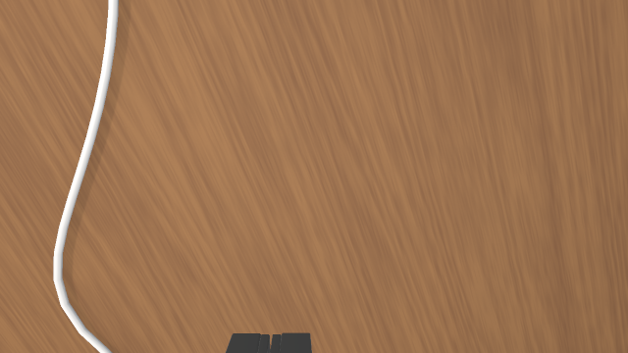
**Give me the depth of the spot at 607,294.**
26.8 cm from the camera.

**Give me the depth of the spot at 430,181.**
23.7 cm from the camera.

**Give me the depth of the spot at 178,222.**
23.9 cm from the camera.

**Give me the depth of the spot at 622,241.**
25.5 cm from the camera.

**Give me the depth of the spot at 57,217.**
23.5 cm from the camera.

**Give me the depth of the spot at 573,94.**
22.4 cm from the camera.

